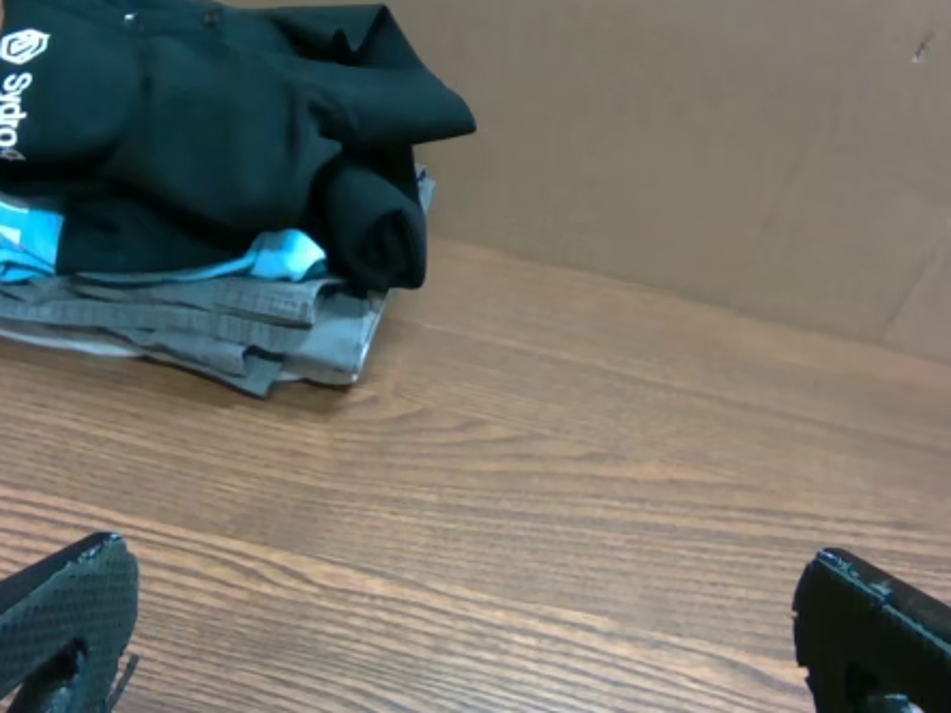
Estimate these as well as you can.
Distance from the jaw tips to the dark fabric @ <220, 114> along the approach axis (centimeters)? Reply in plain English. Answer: The fingertips would draw even with the dark fabric @ <220, 114> after a forward move of 24.3 centimeters.
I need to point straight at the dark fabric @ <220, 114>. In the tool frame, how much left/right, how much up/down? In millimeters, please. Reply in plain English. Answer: To center the dark fabric @ <220, 114> on the tool axis, the gripper moves 110 millimeters to the left and 22 millimeters up.
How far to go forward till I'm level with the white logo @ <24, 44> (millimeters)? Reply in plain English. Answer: The fingertips would draw even with the white logo @ <24, 44> after a forward move of 272 millimeters.
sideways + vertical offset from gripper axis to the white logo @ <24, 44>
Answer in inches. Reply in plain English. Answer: In the tool frame, pointing the fingers straight at the white logo @ <24, 44> calls for a shift of 8.1 inches to the left and 2.0 inches up.
